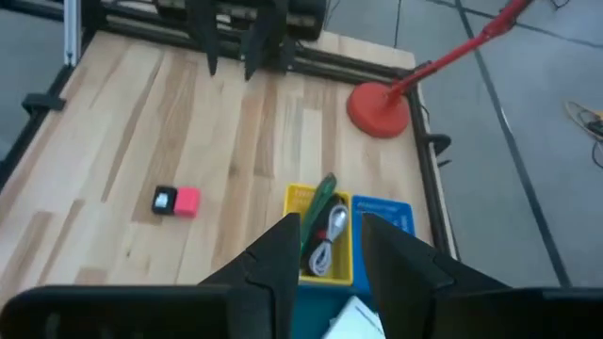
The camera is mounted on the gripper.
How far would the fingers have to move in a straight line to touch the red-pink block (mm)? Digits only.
419
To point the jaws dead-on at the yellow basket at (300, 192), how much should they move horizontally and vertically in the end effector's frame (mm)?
16 to the left, 162 down
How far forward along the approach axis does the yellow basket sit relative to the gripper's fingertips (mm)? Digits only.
383
